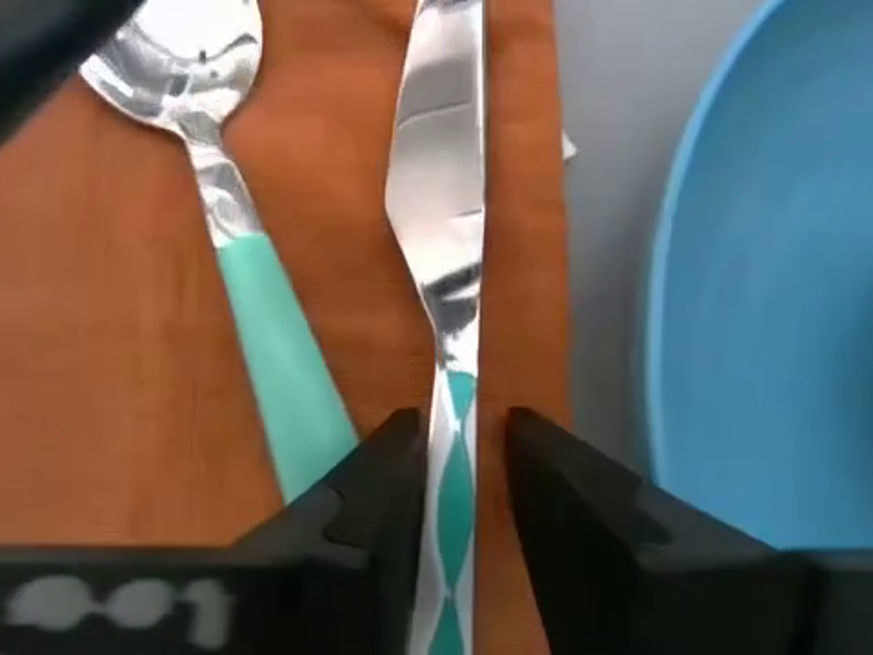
<question>After spinning the image a full circle, would the spoon seen at (220, 164) lie left or right of centre?</question>
<answer>left</answer>
<question>If the image were mirrored left-to-right, which side would the knife seen at (442, 217) be on relative to the spoon seen at (220, 164), left or right?</question>
<answer>left</answer>
